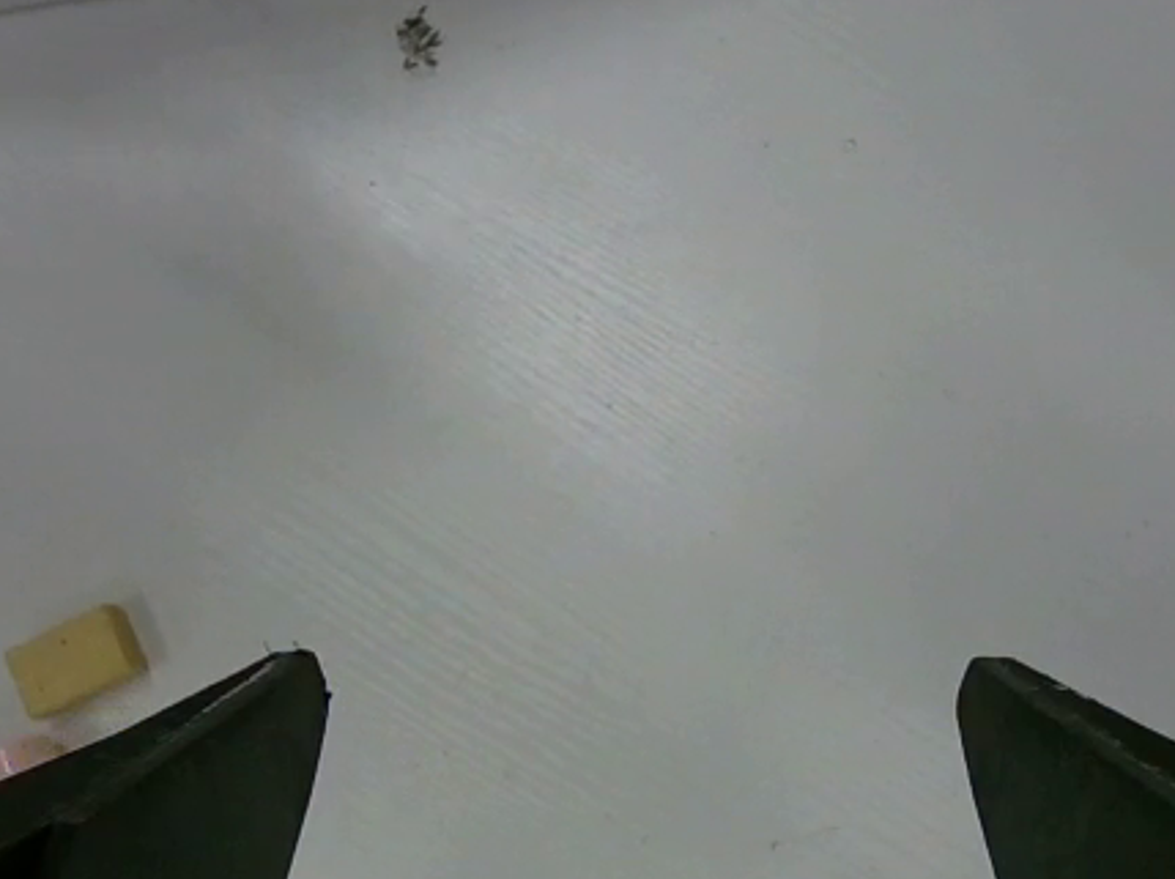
1. Please tell me how long the yellow eraser at (91, 653) is. (in m) Tell me briefly.
About 0.035 metres, I think.
2. How wide is the yellow eraser at (91, 653), for grasping purposes in m? Tell me briefly.
Probably around 0.023 metres.
